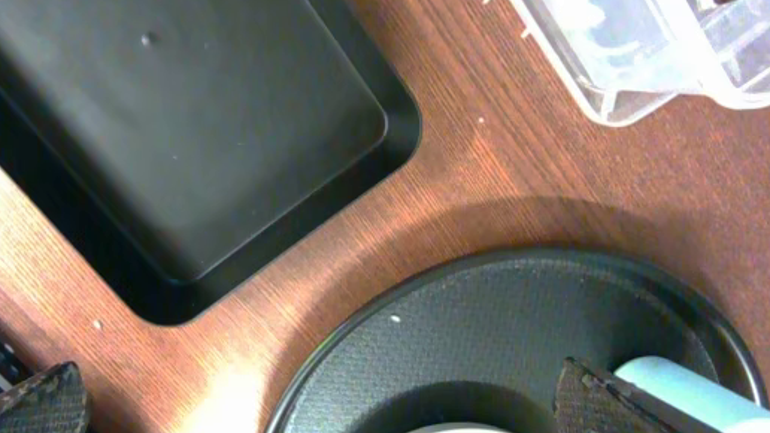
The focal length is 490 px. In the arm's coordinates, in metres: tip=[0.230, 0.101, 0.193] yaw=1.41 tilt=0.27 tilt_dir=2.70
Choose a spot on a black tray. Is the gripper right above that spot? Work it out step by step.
Black tray: at (448, 354)
Going straight down, the gripper lands at: (299, 204)
Gap right in the picture ≈ 0.100 m
Gap up in the picture ≈ -0.103 m
Picture right, in the arm's axes = (cos(yaw), sin(yaw)) = (cos(1.41), sin(1.41)) = (0.160, 0.987)
Picture up, in the arm's axes = (-sin(yaw), cos(yaw)) = (-0.987, 0.160)
Move = gap right × picture right + gap up × picture up = 0.100 × (0.160, 0.987) + (-0.103) × (-0.987, 0.160) = (0.118, 0.082) m
Goal = tip + move = (0.230, 0.101) + (0.118, 0.082) = (0.348, 0.183) m
Length of the move = √(0.118² + 0.082²) = 0.144 m
Lined up (within 0.02 m)? 0.144 ≥ 0.02, so no
